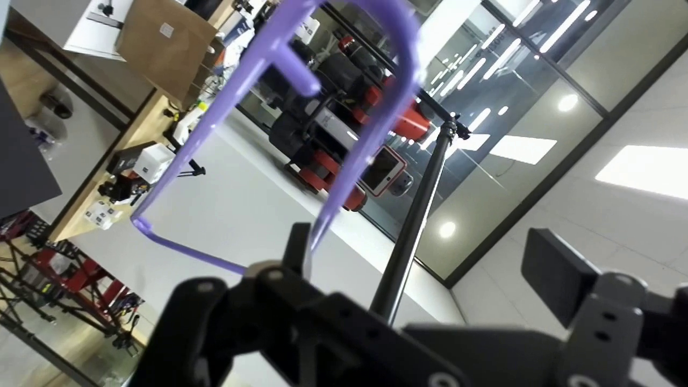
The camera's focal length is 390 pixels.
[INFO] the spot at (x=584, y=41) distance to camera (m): 3.569
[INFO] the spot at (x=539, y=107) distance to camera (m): 4.279
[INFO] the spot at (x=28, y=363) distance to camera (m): 2.891
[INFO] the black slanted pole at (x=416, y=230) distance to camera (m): 0.464
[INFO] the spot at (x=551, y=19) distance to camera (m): 3.598
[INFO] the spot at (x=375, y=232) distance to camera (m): 2.960
